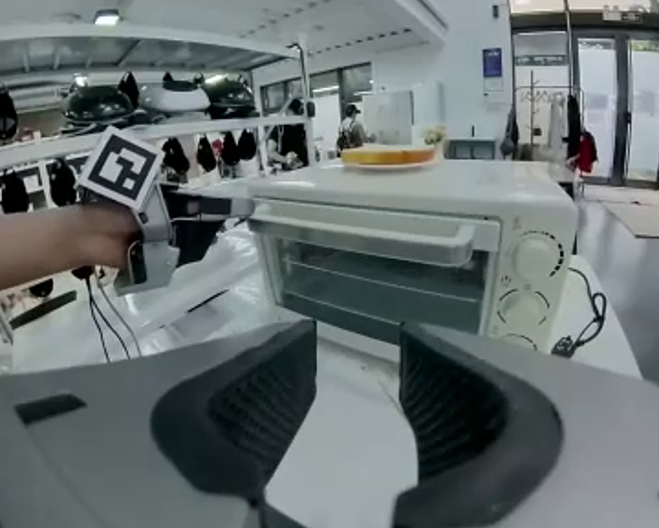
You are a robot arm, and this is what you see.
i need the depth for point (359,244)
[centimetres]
29.3 cm
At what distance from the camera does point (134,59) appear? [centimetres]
105.3 cm
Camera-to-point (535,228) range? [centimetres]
21.1 cm
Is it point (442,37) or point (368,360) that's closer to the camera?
point (368,360)
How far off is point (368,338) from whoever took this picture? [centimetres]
41.4 cm
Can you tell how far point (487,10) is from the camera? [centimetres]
247.2 cm
